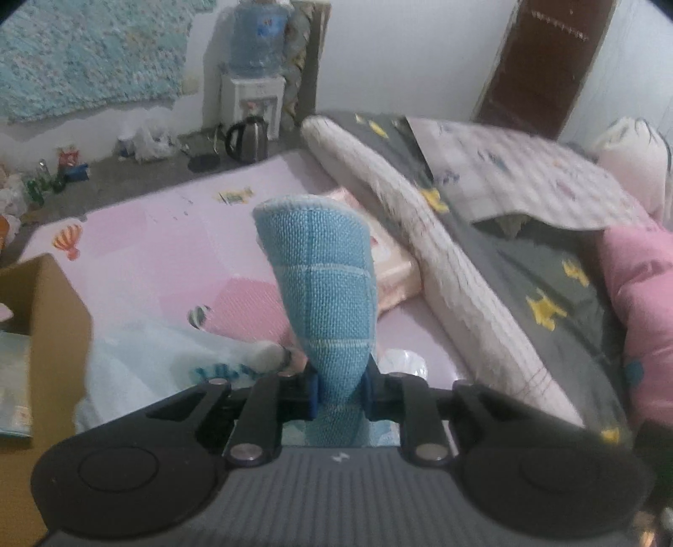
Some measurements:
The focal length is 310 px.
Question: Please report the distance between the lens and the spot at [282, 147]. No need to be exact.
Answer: About 1418 millimetres.

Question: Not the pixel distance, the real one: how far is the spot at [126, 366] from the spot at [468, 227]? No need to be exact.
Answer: About 423 millimetres.

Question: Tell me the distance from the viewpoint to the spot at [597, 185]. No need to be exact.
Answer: About 589 millimetres.

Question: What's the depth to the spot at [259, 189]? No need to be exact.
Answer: About 483 millimetres.

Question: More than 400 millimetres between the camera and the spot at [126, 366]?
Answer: No.

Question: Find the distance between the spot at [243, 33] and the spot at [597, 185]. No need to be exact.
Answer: About 1452 millimetres.

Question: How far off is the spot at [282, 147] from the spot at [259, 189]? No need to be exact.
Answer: About 1084 millimetres.

